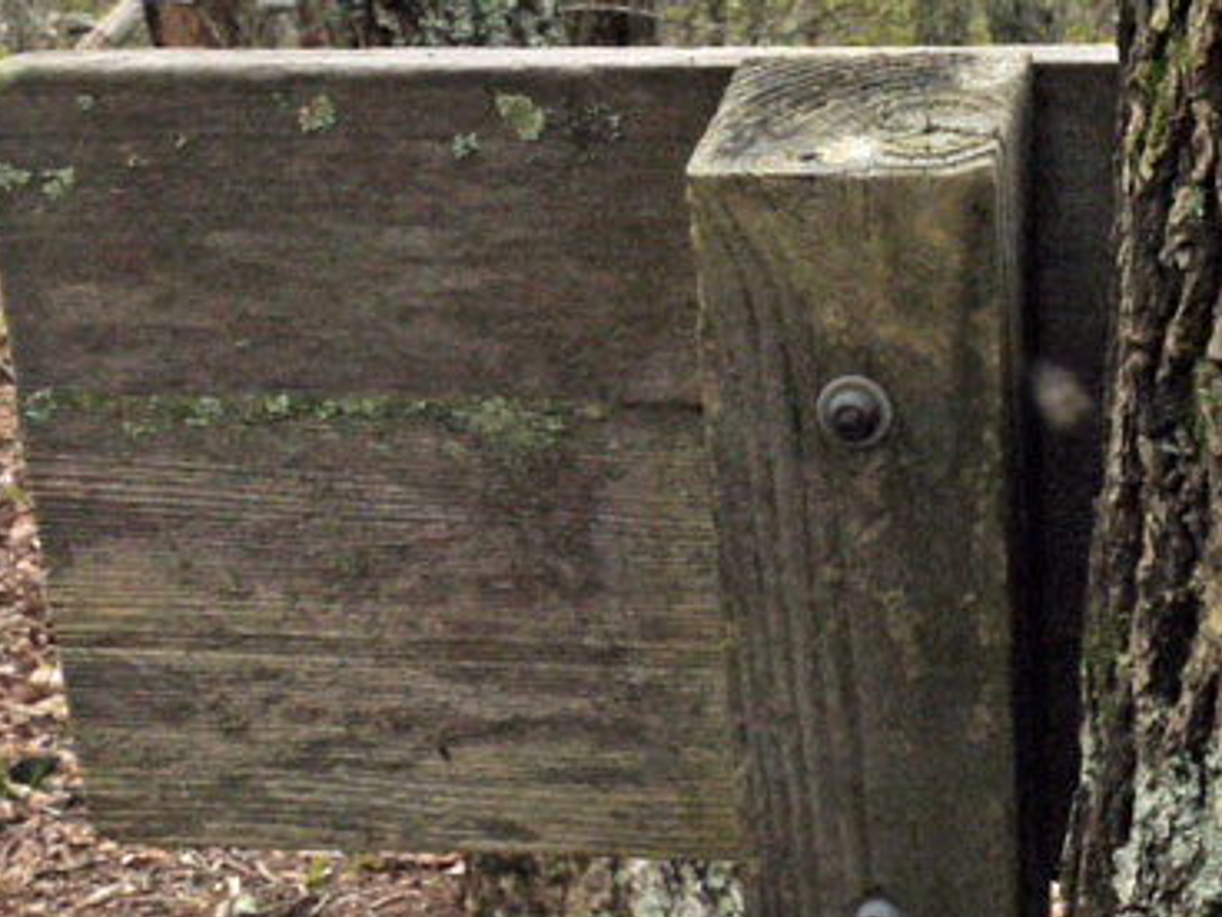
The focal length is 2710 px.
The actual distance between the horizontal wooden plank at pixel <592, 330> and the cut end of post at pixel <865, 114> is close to 0.11 meters.
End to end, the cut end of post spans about 0.09 meters.
